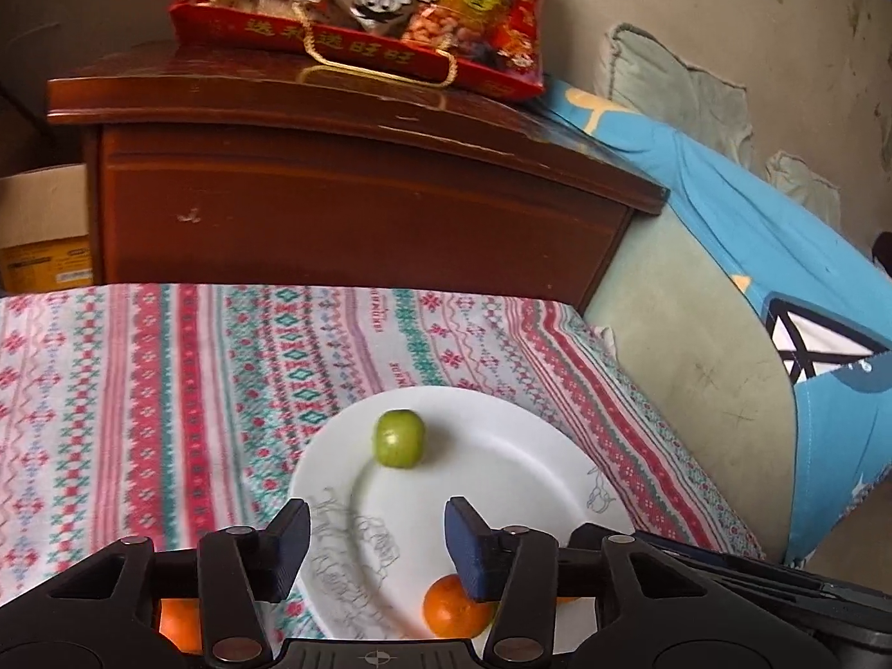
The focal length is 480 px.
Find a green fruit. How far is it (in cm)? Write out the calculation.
Location: (399, 437)
Edges: (399, 410), (399, 469)
Size in the image = 469 - 410 = 59 px
Actual size ~ 3.2 cm
Depth = focal length * actual size / size in the image = 480 * 3.2 / 59 = 26.0 cm
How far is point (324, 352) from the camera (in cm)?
32.0
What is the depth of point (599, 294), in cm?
45.8
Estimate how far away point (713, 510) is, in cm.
29.4
